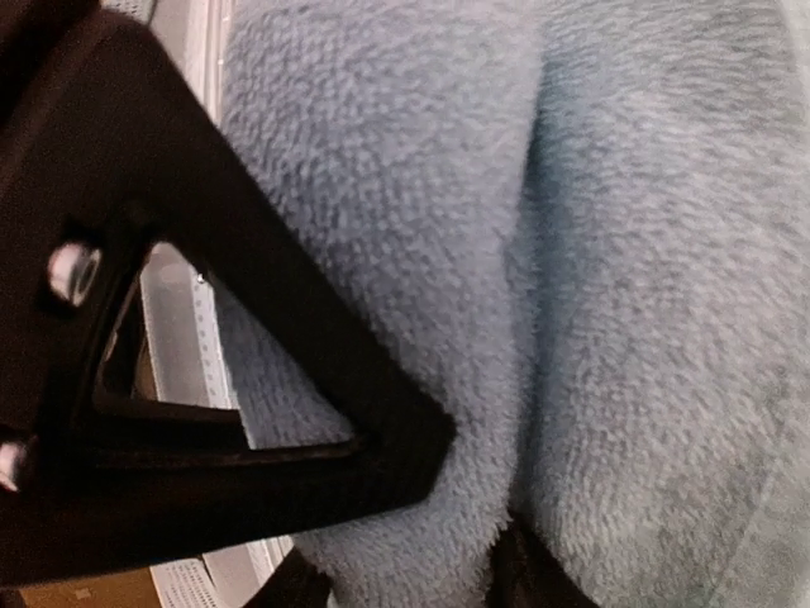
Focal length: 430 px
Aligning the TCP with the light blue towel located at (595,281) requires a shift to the right.
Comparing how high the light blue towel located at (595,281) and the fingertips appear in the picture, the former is higher.
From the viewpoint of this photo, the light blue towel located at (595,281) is 6.6 centimetres away.
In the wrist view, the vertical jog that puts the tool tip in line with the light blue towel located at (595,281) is 6.3 centimetres up.
